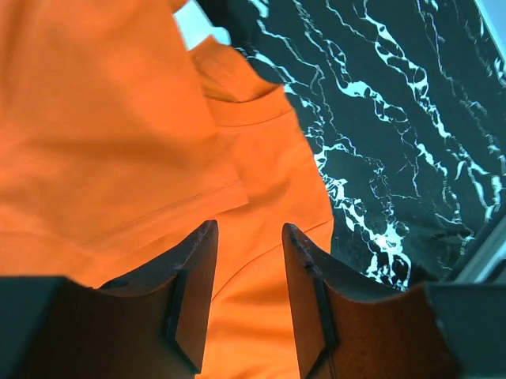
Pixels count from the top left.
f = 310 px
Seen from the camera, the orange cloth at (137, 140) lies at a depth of 21.8 cm.
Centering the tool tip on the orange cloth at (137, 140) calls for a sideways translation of 8.1 cm left.
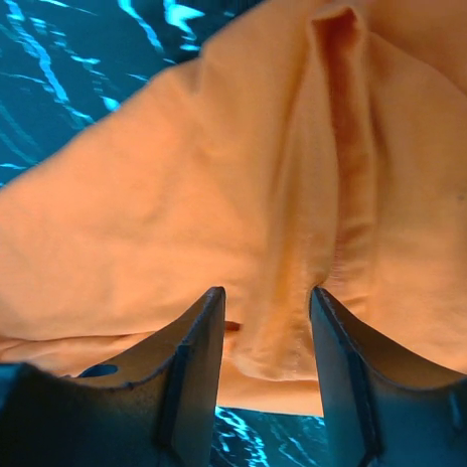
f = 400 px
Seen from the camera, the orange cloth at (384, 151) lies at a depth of 13.0 cm.
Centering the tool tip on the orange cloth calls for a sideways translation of 3.9 cm right.
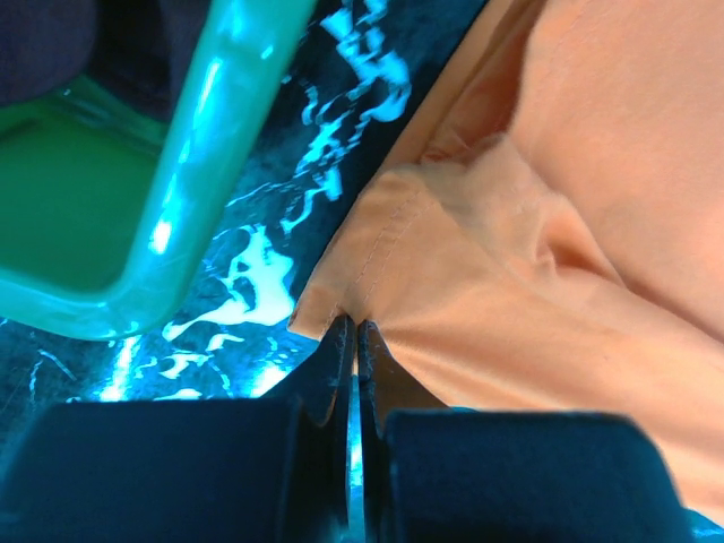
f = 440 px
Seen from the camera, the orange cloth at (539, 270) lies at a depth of 14.1 cm.
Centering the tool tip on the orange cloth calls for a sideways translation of 5.8 cm right.
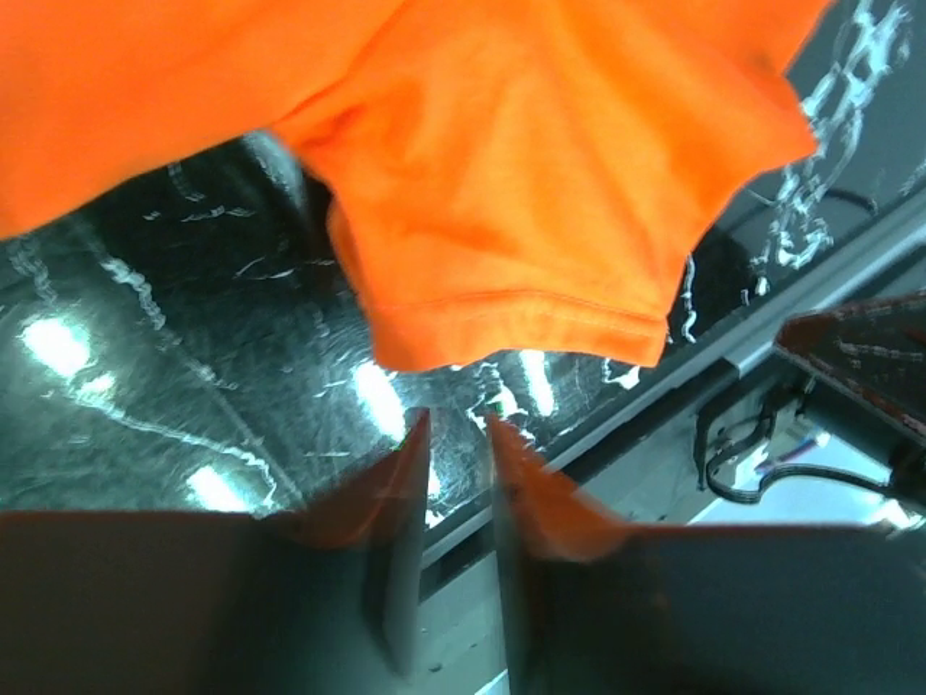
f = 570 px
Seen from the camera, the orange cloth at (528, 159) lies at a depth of 14.9 cm.
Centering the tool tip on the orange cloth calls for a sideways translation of 1.8 cm right.
